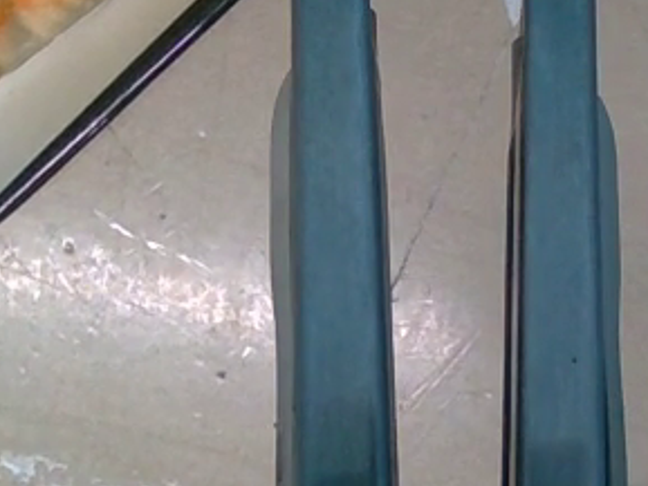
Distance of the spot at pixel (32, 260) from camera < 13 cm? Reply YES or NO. NO
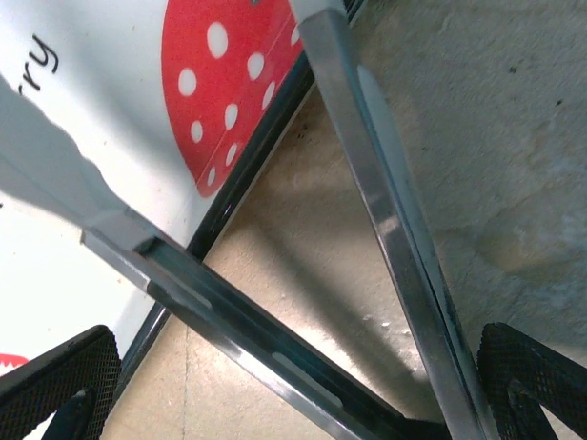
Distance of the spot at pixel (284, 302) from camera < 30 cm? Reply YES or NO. YES
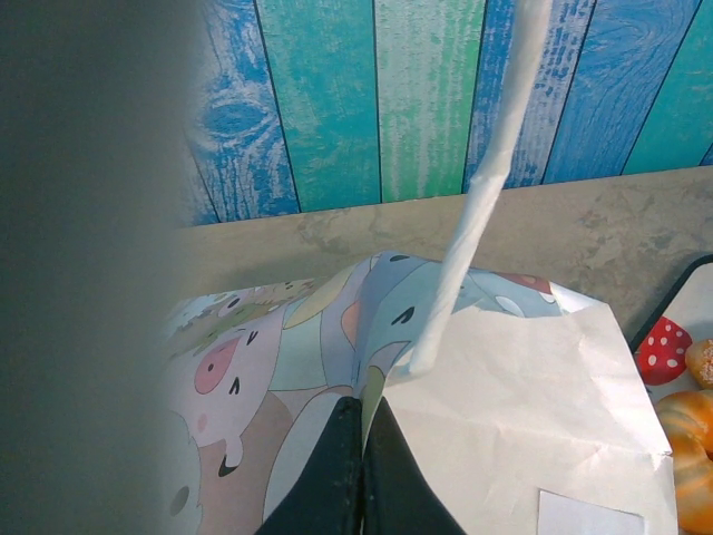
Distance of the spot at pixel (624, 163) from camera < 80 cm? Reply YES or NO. YES
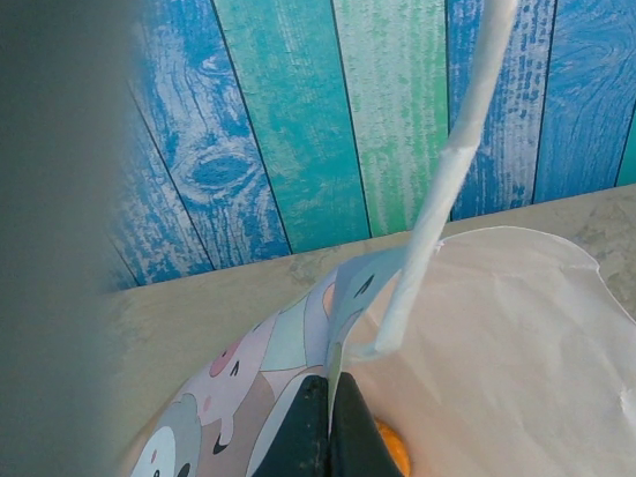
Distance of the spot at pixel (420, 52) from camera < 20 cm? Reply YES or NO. NO
